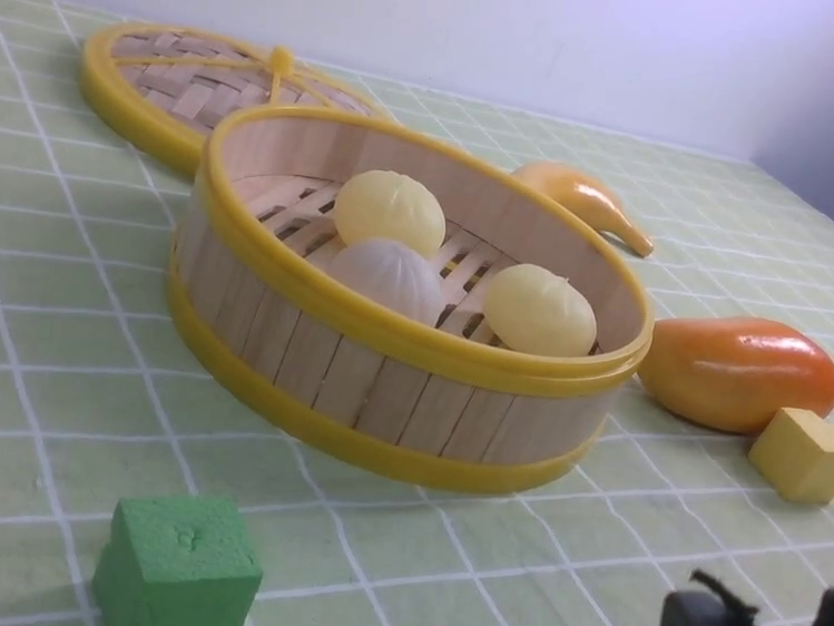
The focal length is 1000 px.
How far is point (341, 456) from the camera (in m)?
0.394
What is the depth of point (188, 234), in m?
0.421
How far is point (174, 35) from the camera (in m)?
0.636
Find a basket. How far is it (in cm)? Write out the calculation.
Location: (375, 391)
Edges: (189, 203), (611, 405)
Apparent size = sqrt((611 - 189)^2 + (405 - 203)^2) = 468 px
True size: about 19.5 cm
Depth = focal length * true size / apparent size = 1000 * 19.5 / 468 = 41.7 cm
